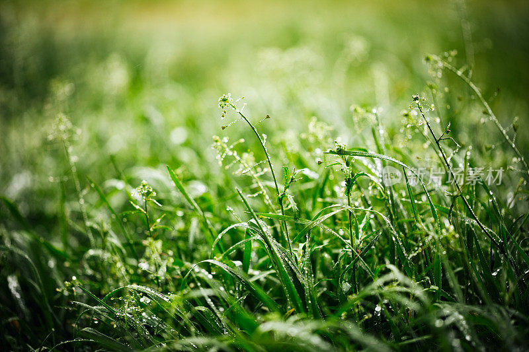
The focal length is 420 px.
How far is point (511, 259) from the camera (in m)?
0.44
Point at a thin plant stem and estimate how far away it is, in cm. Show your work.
Location: (273, 175)
Endpoints: (232, 104), (293, 253)
Apparent span = sqrt((293 - 232)**2 + (253 - 104)**2) = 161 px
True span ~ 15.2 cm
Depth = focal length * true span / apparent span = 420 * 15.2 / 161 = 39.7 cm
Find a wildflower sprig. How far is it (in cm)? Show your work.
Location: (225, 107)
Endpoints: (229, 93), (291, 253)
Apparent span = sqrt((291 - 229)**2 + (253 - 93)**2) = 172 px
True span ~ 15.8 cm
Depth = focal length * true span / apparent span = 420 * 15.8 / 172 = 38.6 cm
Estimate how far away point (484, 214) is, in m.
0.53
